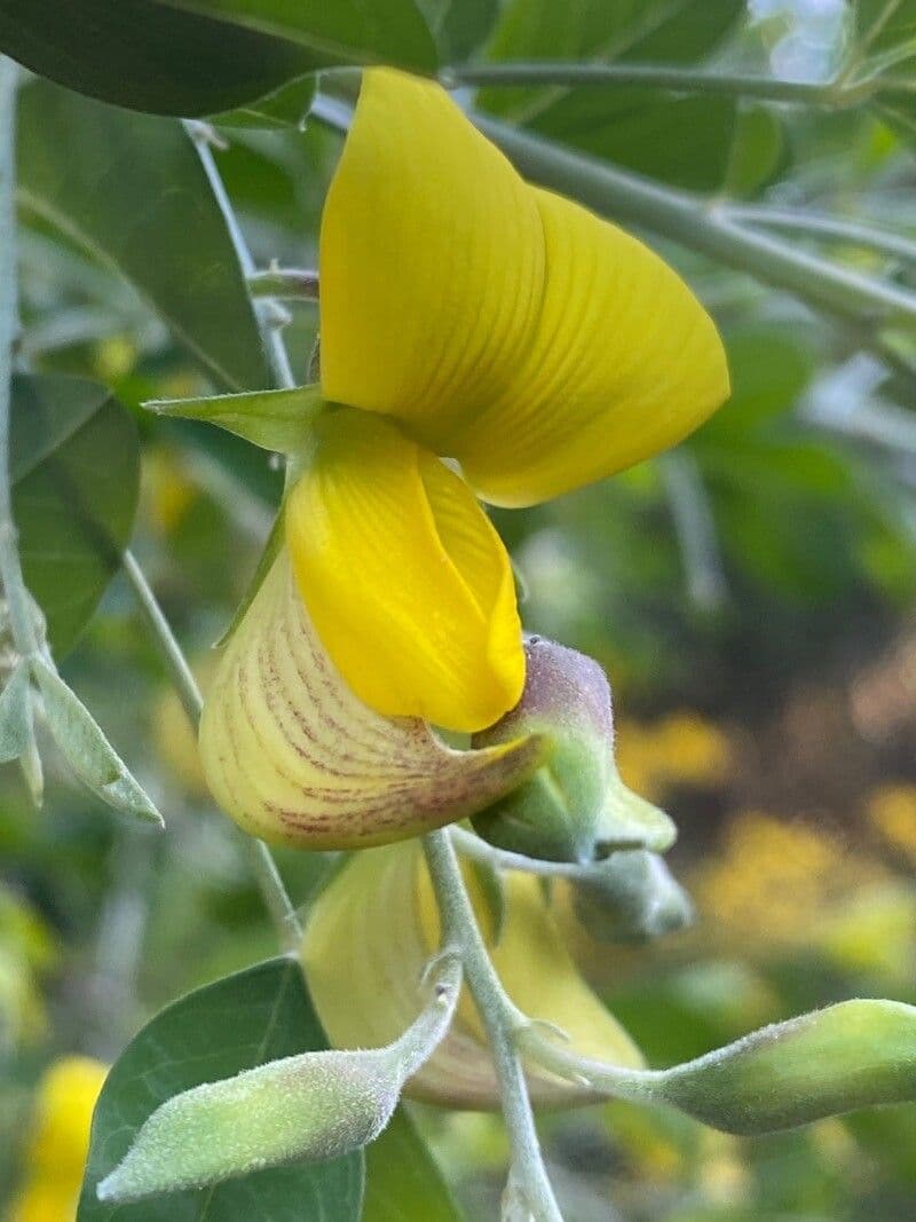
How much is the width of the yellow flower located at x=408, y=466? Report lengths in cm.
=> The yellow flower located at x=408, y=466 measures 2.6 cm across.
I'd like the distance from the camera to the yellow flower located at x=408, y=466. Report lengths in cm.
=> From the viewpoint of this photo, the yellow flower located at x=408, y=466 is 10.8 cm away.
